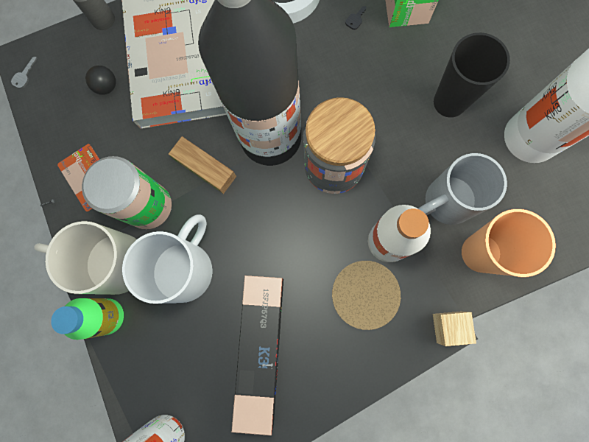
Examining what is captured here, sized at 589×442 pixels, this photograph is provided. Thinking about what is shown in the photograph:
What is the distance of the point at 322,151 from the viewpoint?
468mm

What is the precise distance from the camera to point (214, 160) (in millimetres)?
585

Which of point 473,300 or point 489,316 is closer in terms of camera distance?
point 473,300

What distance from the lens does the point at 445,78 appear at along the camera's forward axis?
542mm

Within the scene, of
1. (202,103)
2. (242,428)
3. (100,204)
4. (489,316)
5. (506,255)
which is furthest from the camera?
(489,316)

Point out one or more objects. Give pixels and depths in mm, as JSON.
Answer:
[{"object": "mug", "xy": [469, 186], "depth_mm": 588}, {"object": "ball", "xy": [100, 79], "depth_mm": 602}, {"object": "jar", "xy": [338, 144], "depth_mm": 469}]

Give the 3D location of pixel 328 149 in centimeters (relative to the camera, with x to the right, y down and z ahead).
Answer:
(3.7, -7.8, 46.8)

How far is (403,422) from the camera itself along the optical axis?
1209mm

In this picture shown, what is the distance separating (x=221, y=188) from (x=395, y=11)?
0.34 meters

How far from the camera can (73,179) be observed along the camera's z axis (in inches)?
24.20

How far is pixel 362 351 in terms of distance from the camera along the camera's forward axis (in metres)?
0.56

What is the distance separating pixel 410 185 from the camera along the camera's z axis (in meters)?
0.60

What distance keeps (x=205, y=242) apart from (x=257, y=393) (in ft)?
0.68

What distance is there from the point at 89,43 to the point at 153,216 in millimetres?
307

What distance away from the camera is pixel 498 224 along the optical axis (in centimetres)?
52.3

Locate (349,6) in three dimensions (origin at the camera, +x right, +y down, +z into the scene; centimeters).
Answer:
(8.2, -32.0, 64.7)

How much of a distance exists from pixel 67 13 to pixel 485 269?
1587 mm

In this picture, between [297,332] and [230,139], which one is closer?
[297,332]
